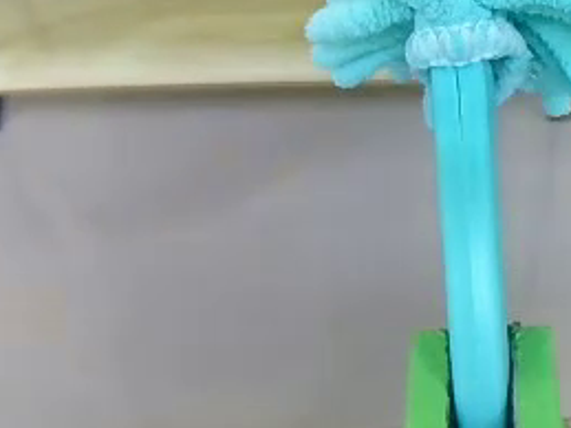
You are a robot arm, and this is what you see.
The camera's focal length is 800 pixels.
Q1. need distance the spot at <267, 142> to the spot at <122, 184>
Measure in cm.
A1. About 10.6 cm

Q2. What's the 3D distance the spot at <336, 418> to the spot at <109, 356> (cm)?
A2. About 16.2 cm

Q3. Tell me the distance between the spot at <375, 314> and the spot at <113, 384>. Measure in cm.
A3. About 19.1 cm

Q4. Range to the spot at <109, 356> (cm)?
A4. About 55.0 cm

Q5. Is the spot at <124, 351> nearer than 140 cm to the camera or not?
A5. Yes

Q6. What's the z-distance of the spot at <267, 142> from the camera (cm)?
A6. About 53.8 cm

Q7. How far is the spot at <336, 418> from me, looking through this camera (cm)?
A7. About 53.3 cm

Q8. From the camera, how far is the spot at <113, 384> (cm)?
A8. About 55.0 cm

